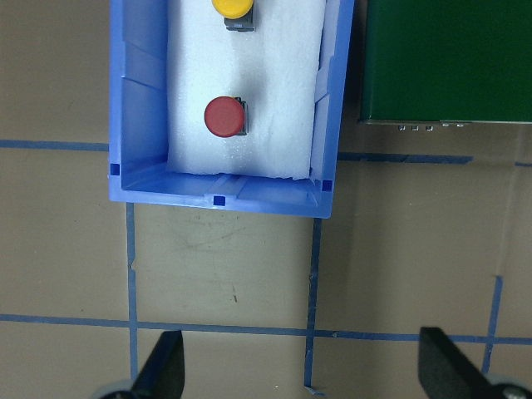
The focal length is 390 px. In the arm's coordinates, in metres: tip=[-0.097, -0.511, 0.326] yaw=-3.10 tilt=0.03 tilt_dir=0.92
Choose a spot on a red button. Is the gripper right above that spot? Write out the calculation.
Red button: pixel (224, 111)
Going straight down, the gripper lands at: (284, 211)
Offset right in the picture ≈ -0.055 m
Offset up in the picture ≈ 0.113 m
Picture right, in the arm's axes = (cos(yaw), sin(yaw)) = (cos(-3.10), sin(-3.10)) = (-0.999, -0.042)
Picture up, in the arm's axes = (-sin(yaw), cos(yaw)) = (0.042, -0.999)
Move = offset right * picture right + offset up * picture up = -0.055 * (-0.999, -0.042) + 0.113 * (0.042, -0.999) = (0.060, -0.111) m
Goal = tip + move = (-0.097, -0.511) + (0.060, -0.111) = (-0.037, -0.622) m
Distance to move = sqrt(0.060^2 + (-0.111)^2) = 0.126 m
Lined up (within 0.02 m)? 0.126 >= 0.02, so no
